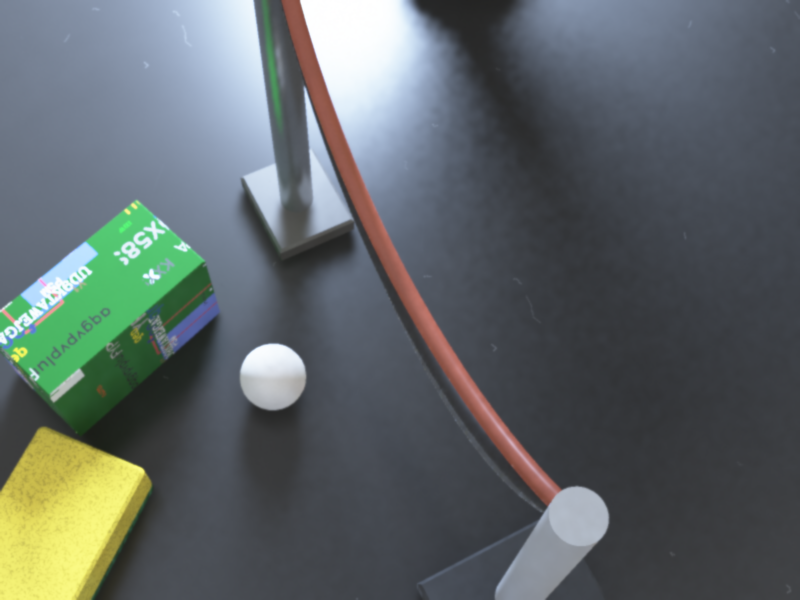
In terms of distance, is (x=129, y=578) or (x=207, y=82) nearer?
(x=129, y=578)

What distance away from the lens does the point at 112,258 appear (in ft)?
2.157

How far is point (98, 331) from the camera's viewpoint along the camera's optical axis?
0.636 metres

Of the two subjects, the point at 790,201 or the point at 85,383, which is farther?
the point at 790,201

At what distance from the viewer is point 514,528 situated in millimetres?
670

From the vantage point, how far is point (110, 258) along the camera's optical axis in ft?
2.157

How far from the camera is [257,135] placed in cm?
79.2

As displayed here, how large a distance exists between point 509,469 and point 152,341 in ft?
0.898

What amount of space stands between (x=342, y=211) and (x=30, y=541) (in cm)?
30.1

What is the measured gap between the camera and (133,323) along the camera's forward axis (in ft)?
2.098

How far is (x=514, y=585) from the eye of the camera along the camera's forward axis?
0.566 meters

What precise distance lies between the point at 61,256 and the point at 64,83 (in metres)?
0.151

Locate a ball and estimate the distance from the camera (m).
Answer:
(272, 377), 0.665 m

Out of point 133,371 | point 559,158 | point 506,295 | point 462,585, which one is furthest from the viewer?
point 559,158

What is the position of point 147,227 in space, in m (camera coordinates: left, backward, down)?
(0.161, -0.668, -0.046)

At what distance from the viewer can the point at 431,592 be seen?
2.087 ft

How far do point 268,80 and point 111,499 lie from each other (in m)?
0.268

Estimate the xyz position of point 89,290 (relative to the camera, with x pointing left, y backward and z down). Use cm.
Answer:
(19.2, -64.7, -0.6)
